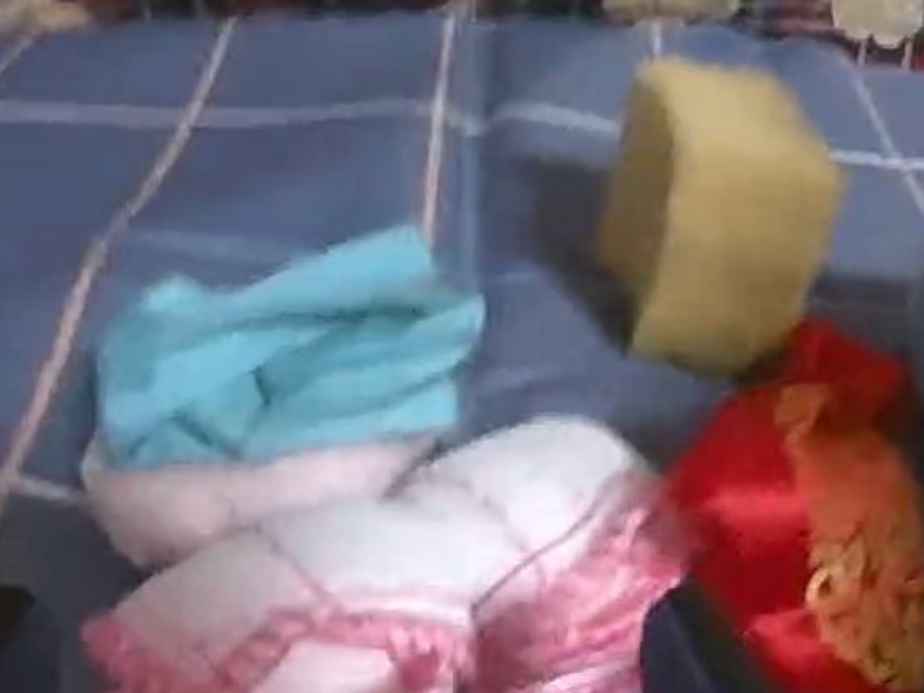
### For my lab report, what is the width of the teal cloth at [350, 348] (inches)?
roughly 1.3 inches

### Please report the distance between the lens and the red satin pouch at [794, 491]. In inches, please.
roughly 6.0 inches

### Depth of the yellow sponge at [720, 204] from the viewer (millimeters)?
roughly 218 millimeters

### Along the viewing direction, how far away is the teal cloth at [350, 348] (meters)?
roughly 0.192 meters

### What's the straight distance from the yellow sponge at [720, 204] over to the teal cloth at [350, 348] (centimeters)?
roughly 9.3 centimeters

